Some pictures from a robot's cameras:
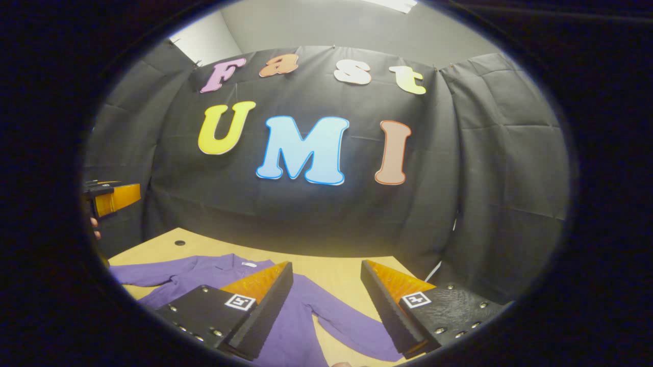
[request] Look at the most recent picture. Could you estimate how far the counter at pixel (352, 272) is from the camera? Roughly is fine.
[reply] 54 cm
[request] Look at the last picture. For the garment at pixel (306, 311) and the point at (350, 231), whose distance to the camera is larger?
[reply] the point at (350, 231)
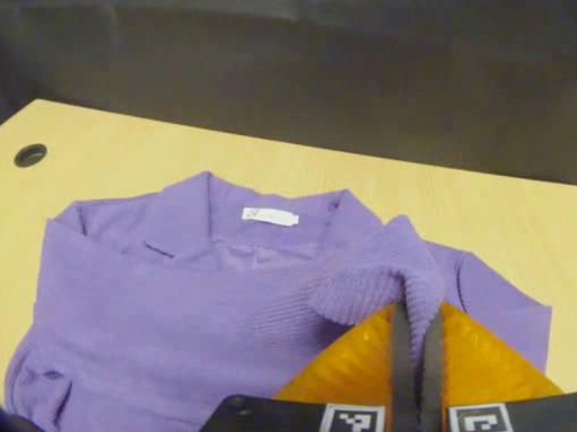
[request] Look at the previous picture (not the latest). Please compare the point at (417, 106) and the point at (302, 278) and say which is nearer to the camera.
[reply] the point at (302, 278)
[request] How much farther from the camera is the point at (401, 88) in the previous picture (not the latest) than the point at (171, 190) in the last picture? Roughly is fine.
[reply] 23 cm
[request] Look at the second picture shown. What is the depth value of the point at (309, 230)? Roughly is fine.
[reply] 37 cm
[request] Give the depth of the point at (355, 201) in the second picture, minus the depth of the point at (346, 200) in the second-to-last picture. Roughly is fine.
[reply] -27 cm
